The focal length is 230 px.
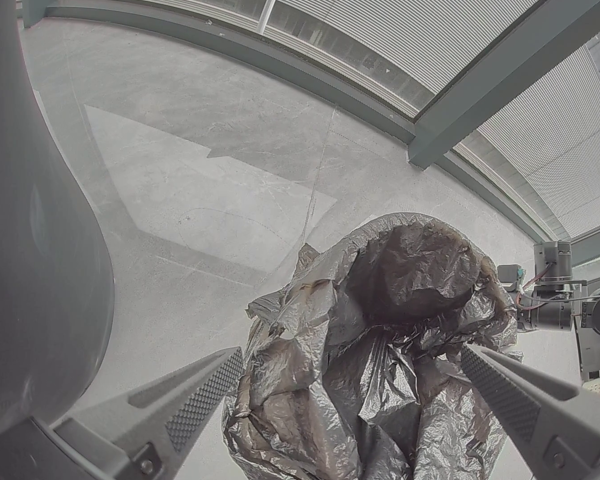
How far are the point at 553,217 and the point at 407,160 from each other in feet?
3.44

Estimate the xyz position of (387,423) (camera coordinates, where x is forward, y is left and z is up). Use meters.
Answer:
(0.182, -0.077, -0.184)

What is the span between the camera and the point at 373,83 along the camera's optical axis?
0.59 metres

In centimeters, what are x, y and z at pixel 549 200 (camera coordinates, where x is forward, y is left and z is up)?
(70.3, -118.4, 18.9)

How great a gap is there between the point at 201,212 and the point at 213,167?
0.294ft

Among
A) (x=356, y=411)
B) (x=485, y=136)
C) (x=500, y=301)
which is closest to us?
(x=500, y=301)

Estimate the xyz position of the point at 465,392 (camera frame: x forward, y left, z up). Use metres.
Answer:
(0.155, -0.145, -0.146)

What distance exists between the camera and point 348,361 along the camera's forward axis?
27.4cm

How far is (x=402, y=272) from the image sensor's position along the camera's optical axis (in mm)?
207

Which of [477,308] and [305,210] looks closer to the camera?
[477,308]

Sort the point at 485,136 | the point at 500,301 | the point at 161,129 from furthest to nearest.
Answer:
the point at 485,136
the point at 161,129
the point at 500,301

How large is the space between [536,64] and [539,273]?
0.47 m

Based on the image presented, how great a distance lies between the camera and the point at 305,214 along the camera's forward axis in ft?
1.41

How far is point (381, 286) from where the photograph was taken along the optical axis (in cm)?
22.6

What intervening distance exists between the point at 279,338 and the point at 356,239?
0.239 ft

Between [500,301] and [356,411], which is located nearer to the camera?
[500,301]

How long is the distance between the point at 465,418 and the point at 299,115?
629mm

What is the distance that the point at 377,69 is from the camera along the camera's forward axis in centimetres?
54.4

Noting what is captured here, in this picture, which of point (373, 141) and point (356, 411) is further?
point (373, 141)

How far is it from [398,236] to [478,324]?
0.14m

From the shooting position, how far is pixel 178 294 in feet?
1.01

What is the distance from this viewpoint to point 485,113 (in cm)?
41.2

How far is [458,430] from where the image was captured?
5.05 inches
